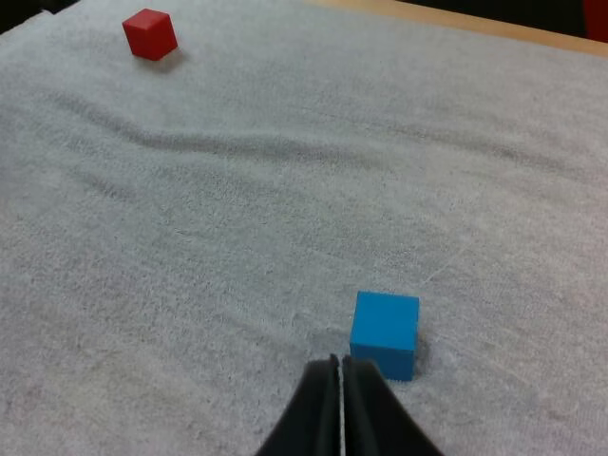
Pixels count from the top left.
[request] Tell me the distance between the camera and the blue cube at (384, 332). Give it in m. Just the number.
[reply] 0.358
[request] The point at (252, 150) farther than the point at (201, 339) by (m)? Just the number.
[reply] 0.134
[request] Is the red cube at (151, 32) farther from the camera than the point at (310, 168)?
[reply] yes
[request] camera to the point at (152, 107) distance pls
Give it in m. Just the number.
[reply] 0.591
